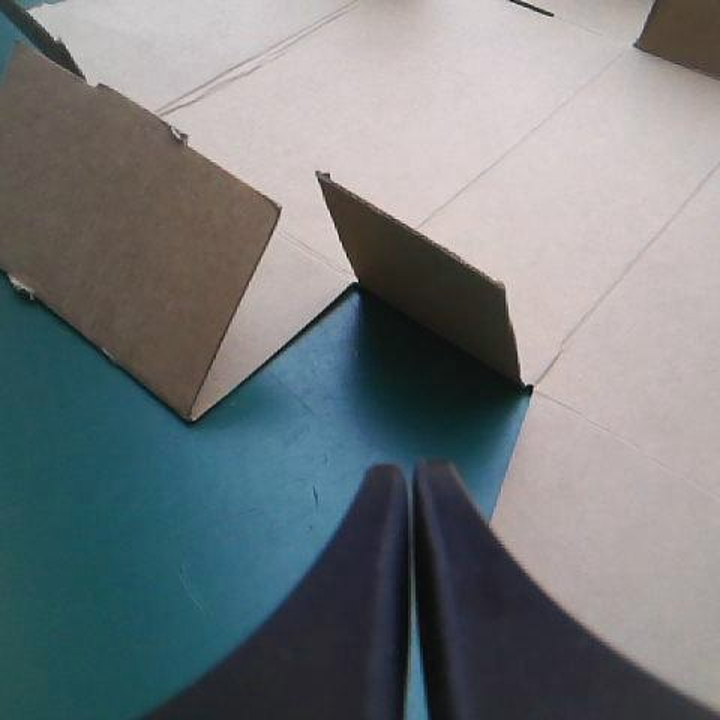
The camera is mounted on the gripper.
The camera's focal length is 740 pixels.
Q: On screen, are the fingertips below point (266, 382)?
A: yes
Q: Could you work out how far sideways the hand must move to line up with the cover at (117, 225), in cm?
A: 12.4 cm to the left
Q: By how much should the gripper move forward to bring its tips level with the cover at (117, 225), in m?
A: roughly 0.221 m
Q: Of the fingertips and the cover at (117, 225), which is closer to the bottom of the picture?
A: the fingertips
